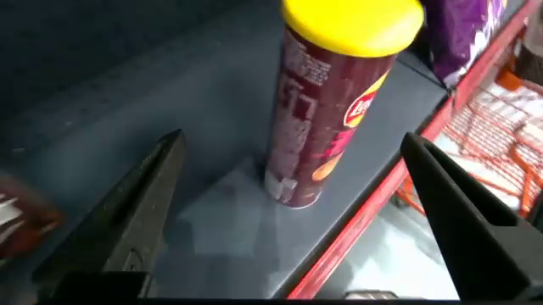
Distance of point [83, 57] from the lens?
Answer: 28.4 cm
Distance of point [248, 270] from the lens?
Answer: 25.6 cm
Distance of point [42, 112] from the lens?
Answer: 28.7 cm
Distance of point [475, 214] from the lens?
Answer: 8.2 cm
